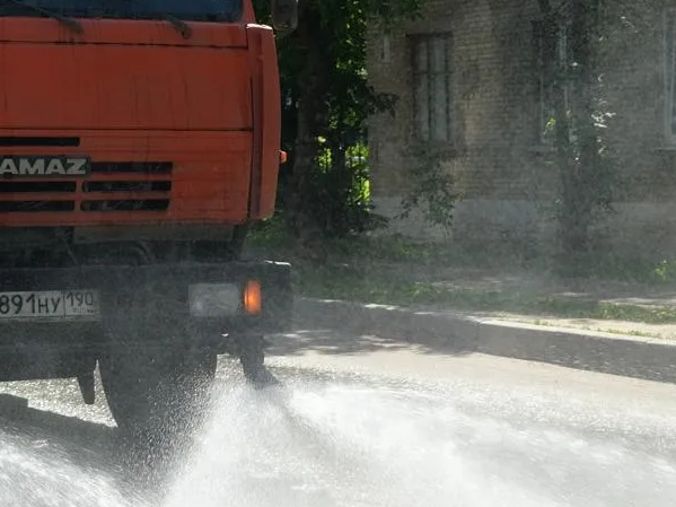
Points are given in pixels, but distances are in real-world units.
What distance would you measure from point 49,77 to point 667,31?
17673 millimetres

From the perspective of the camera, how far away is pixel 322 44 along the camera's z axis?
20160 millimetres

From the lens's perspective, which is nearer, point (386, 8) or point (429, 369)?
point (429, 369)

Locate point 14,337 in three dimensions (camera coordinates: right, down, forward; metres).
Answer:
(-1.25, 0.33, 7.81)

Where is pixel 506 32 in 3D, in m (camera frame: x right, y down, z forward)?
(2.19, -2.91, 27.15)

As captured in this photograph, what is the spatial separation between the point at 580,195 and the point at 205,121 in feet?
40.8

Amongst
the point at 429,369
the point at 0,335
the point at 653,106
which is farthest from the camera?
the point at 653,106

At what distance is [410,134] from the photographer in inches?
1161

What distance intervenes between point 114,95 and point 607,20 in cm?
1312

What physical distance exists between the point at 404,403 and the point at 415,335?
430 cm

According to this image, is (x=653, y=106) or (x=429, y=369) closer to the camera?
(x=429, y=369)

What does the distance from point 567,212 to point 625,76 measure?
5174 mm

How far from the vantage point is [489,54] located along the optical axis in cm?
2753

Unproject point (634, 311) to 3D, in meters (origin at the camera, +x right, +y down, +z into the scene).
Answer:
(2.17, 0.42, 15.43)

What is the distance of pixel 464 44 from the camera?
91.8 ft

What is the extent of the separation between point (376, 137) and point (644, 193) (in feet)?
20.8

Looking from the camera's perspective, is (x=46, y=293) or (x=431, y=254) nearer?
(x=46, y=293)

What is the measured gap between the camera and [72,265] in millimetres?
8032

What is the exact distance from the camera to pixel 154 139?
8186mm

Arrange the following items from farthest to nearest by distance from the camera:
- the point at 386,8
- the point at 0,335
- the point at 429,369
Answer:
the point at 386,8 → the point at 429,369 → the point at 0,335

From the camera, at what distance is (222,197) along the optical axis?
8.41m

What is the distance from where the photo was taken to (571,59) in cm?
2051

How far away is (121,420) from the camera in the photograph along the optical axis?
8950mm
